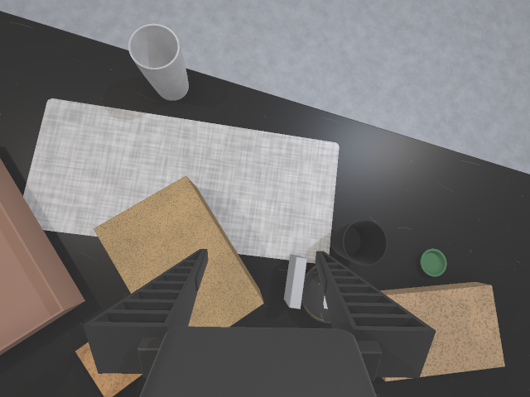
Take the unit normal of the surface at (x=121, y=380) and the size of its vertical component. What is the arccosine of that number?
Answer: 0 deg
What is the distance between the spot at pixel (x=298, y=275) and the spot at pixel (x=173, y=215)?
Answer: 21.0 cm
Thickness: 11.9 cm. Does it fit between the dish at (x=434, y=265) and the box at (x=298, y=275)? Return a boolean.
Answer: true
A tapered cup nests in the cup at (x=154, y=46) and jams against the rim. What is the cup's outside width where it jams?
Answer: 6.7 cm
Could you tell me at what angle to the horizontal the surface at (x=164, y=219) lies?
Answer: 0 deg
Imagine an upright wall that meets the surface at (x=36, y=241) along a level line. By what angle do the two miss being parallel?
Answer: 0 deg
